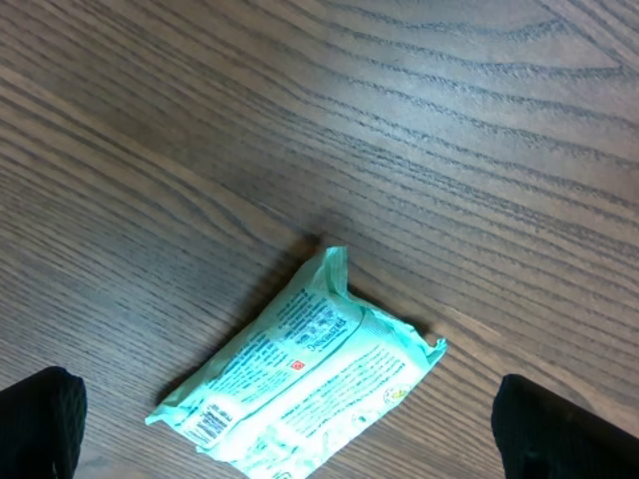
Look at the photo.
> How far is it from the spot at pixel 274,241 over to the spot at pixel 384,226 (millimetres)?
48 millimetres
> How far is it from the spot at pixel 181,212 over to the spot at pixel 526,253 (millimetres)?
155 millimetres
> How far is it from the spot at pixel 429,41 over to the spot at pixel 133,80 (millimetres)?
117 millimetres
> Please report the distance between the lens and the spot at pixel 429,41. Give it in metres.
0.172 metres
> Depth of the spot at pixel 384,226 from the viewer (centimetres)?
19.3 centimetres
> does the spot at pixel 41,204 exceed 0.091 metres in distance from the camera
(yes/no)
yes
